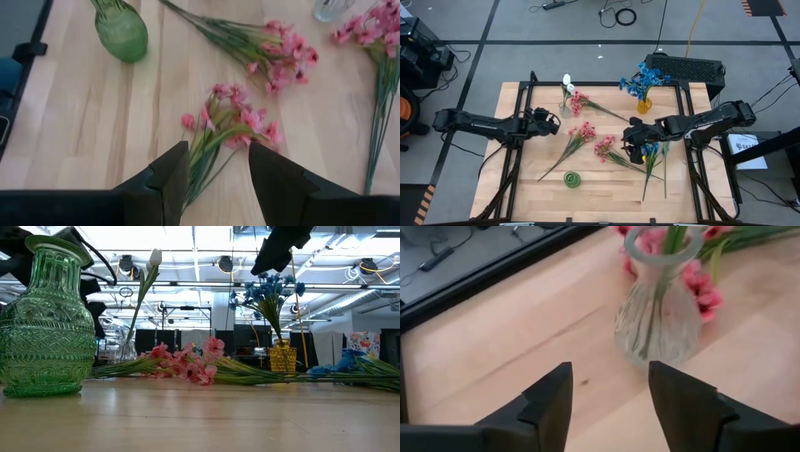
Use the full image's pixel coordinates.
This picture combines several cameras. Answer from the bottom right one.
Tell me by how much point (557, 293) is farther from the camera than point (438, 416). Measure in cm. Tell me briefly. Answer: I'd say 6.3 cm.
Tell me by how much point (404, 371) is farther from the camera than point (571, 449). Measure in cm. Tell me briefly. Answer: I'd say 5.7 cm.
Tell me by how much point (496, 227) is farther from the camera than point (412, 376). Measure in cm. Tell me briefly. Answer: I'd say 180.4 cm.
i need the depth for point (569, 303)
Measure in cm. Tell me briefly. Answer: Approximately 25.5 cm.
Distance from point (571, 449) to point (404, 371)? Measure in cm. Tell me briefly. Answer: Just about 19.0 cm.
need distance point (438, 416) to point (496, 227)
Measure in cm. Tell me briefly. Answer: I'd say 222.6 cm.
